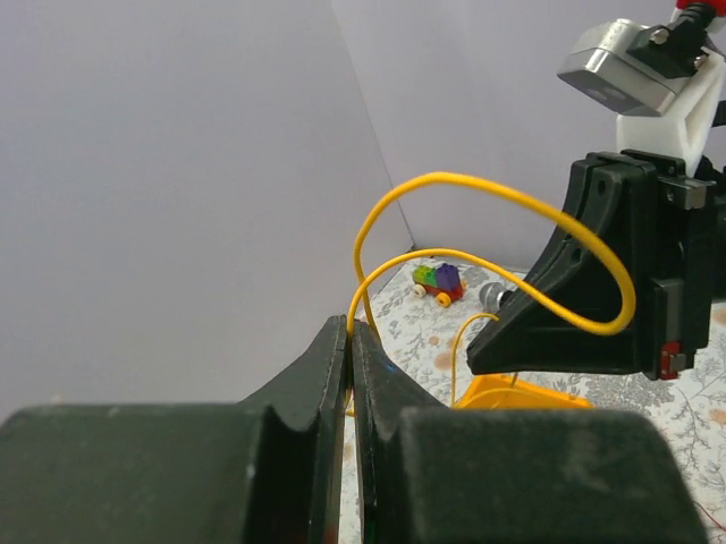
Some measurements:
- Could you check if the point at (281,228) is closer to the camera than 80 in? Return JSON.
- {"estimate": true}
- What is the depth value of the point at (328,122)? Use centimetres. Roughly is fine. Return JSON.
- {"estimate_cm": 82}
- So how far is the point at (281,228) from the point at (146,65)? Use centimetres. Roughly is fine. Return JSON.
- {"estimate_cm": 32}
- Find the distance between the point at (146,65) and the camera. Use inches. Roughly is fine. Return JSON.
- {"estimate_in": 23}
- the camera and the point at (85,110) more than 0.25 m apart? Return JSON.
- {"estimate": true}
